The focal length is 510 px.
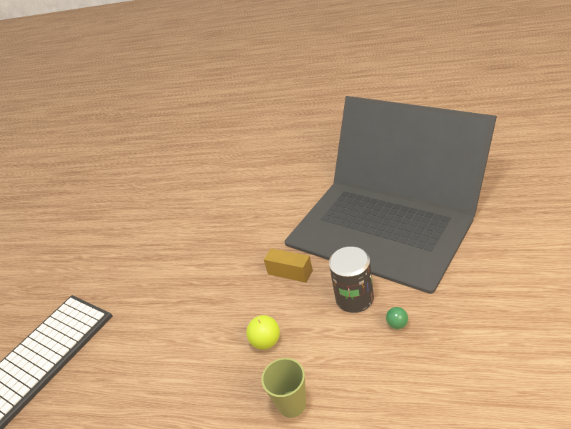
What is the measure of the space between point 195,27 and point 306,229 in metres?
1.64

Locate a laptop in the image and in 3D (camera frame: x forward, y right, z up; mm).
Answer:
(401, 189), at (1165, 266, 58)

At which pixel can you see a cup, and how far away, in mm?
(284, 383), 843 mm

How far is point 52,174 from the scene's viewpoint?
1.58 metres

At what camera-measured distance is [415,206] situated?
113.9 centimetres

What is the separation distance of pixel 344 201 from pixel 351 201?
0.055 ft

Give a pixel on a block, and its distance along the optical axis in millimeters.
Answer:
[288,265], 1029 millimeters

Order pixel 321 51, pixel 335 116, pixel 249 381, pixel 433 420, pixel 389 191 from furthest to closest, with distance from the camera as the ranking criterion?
pixel 321 51 → pixel 335 116 → pixel 389 191 → pixel 249 381 → pixel 433 420

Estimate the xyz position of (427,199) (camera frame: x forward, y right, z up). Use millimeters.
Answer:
(1133, 318, 33)

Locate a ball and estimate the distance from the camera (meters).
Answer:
(397, 317), 0.891 meters

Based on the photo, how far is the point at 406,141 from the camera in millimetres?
1140

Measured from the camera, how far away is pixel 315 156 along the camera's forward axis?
1392 mm

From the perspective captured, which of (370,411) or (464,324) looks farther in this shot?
(464,324)

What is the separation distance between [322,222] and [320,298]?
21.3 centimetres

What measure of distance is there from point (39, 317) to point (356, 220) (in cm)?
72.7

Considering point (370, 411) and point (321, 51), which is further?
point (321, 51)

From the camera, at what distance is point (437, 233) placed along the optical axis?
1062 mm

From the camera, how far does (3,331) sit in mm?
1095

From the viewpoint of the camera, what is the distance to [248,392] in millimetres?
873

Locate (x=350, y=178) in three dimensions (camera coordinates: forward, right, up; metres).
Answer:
(1.234, 0.159, 0.088)

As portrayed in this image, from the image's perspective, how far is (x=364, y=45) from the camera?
1.90 m
